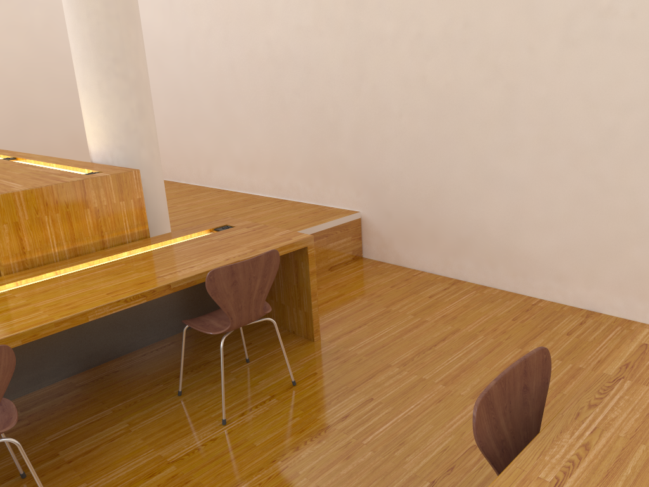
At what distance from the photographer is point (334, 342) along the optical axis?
310cm

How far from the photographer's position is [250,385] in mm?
2714

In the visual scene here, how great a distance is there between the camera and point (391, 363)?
9.33 feet

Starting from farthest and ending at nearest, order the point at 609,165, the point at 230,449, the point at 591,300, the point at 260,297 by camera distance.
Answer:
the point at 591,300 → the point at 609,165 → the point at 260,297 → the point at 230,449

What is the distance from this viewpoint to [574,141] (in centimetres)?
313

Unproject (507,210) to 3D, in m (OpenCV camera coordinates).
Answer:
(1.14, -0.21, 3.52)

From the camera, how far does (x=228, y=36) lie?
502 cm

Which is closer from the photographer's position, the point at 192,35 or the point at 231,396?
the point at 231,396

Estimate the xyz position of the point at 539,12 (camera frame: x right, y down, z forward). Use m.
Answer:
(1.18, -1.27, 3.09)

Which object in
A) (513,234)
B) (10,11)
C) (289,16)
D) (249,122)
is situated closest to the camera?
(513,234)

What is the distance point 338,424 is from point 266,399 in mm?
395

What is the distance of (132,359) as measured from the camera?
10.00 feet

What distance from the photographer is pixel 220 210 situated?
4.75 meters

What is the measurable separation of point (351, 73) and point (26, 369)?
112 inches

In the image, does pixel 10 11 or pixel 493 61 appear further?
pixel 10 11

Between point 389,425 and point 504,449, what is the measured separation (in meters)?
1.03

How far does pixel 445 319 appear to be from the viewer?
330 cm

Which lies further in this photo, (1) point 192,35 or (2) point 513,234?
(1) point 192,35

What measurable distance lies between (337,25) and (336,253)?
1.68 metres

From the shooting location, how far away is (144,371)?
9.57ft

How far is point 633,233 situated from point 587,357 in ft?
2.49

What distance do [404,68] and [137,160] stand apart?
185 centimetres

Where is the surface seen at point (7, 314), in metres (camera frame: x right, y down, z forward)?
(-1.22, 0.27, 2.17)
